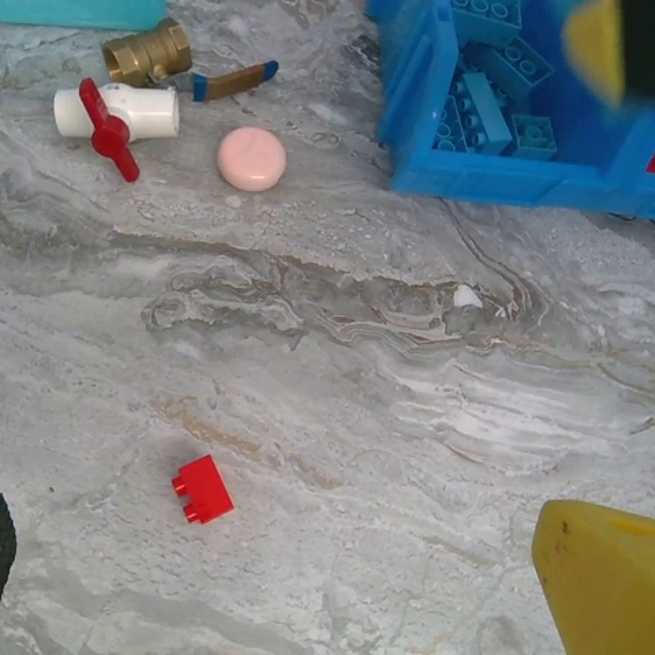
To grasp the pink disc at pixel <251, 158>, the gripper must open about 5 cm.
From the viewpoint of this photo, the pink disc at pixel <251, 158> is 37 cm away.
